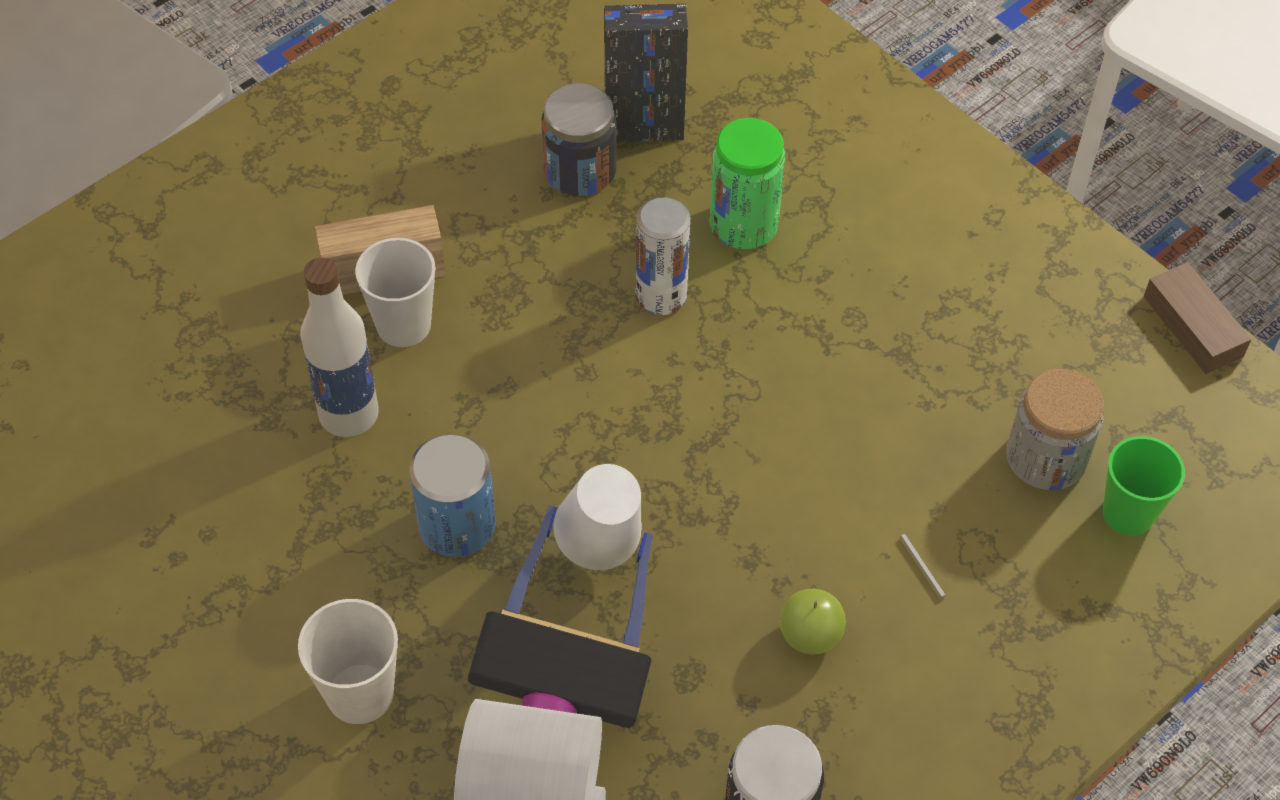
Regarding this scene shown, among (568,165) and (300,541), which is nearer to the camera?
(300,541)

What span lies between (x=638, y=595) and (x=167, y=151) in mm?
781

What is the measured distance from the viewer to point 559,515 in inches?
75.30

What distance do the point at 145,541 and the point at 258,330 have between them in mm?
262

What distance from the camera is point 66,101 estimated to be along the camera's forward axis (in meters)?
2.773

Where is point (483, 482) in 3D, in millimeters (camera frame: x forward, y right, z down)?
(1889, -143, 75)

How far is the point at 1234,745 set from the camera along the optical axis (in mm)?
2764

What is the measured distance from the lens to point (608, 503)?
1.851 metres

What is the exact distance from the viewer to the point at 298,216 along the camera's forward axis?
2.196 meters

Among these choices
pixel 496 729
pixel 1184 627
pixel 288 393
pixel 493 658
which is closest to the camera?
pixel 496 729

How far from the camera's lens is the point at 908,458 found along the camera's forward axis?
2033 millimetres

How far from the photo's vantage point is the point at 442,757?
6.080 ft

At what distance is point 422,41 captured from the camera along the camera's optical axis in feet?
7.669

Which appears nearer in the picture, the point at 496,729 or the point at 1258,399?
the point at 496,729

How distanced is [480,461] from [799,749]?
0.400 m

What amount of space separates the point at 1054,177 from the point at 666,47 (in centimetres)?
133.5

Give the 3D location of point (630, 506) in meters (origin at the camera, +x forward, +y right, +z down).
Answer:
(1.853, -0.009, 0.095)

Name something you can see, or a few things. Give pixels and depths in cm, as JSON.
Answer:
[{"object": "block", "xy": [1197, 318], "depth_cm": 209.2}]
